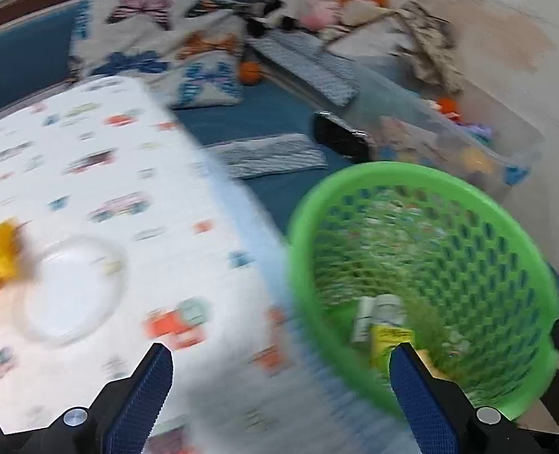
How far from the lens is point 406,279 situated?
17.36 inches

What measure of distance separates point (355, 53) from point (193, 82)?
1.590 ft

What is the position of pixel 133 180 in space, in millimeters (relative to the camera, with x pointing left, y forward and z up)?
(137, 302, 46)

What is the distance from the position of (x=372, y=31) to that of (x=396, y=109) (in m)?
0.345

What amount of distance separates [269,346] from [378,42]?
911 mm

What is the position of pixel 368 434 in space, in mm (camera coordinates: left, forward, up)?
(-54, 174, -122)

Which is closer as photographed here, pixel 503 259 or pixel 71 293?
pixel 71 293

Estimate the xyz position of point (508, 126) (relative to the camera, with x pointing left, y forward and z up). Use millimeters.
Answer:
(-583, 714, 271)

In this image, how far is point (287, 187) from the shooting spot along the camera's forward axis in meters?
0.768

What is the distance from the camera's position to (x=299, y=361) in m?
0.203

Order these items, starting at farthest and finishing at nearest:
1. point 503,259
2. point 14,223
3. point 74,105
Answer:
1. point 74,105
2. point 503,259
3. point 14,223

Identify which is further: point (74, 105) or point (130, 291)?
point (74, 105)

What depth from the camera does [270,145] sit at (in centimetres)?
87.7

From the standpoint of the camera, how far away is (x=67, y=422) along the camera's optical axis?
2.41 inches

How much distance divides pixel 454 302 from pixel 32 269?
463mm

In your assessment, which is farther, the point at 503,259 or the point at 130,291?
the point at 503,259

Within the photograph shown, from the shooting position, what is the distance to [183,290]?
0.753 feet

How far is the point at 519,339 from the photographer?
270 mm

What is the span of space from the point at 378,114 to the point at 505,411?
704 millimetres

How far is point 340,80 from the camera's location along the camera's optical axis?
0.894m

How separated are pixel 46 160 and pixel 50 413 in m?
0.277

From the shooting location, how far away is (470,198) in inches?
13.43

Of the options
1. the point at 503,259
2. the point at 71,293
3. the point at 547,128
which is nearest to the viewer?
the point at 71,293
